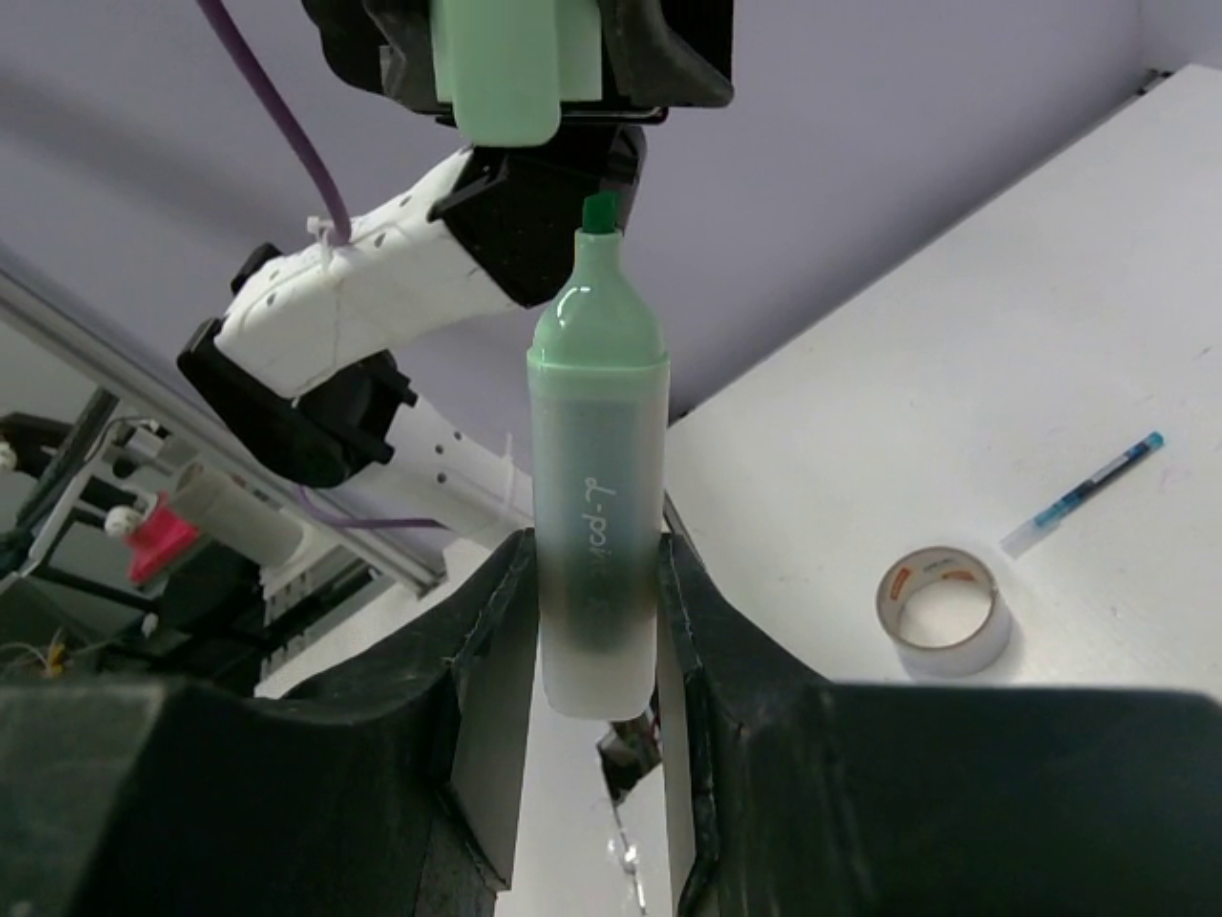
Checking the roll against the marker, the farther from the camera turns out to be the roll.
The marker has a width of 2 cm.
